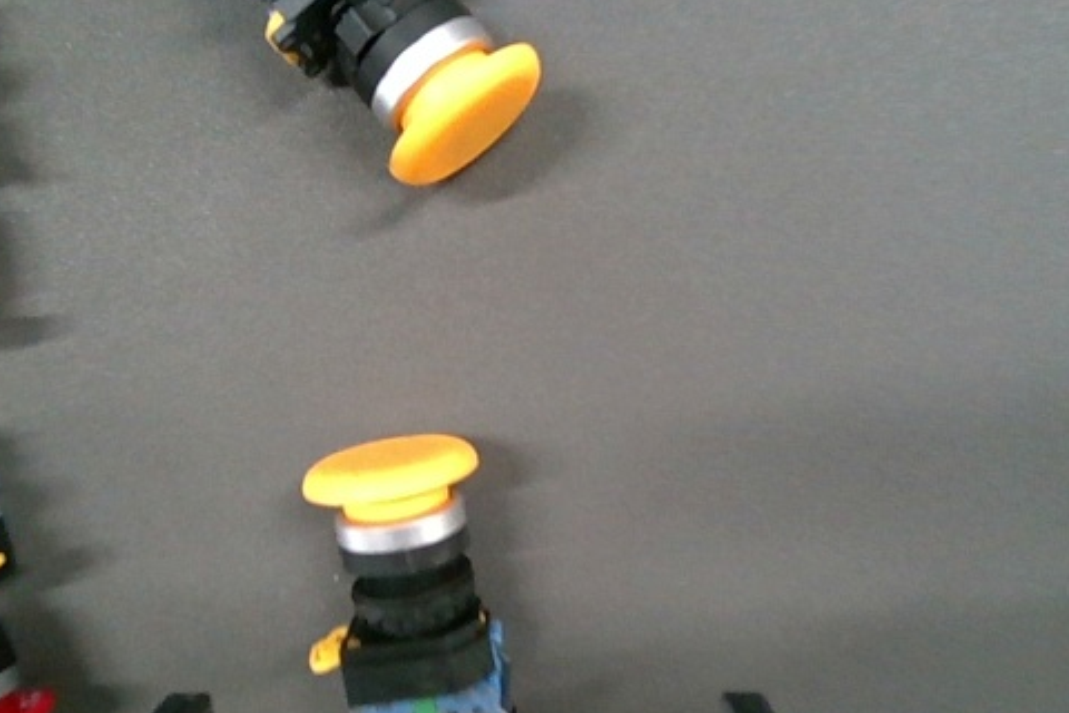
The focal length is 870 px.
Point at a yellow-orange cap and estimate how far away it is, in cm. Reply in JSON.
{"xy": [473, 94], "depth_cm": 16.8}
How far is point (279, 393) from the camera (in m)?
0.208
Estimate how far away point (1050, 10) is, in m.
0.193
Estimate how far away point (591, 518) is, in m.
0.211
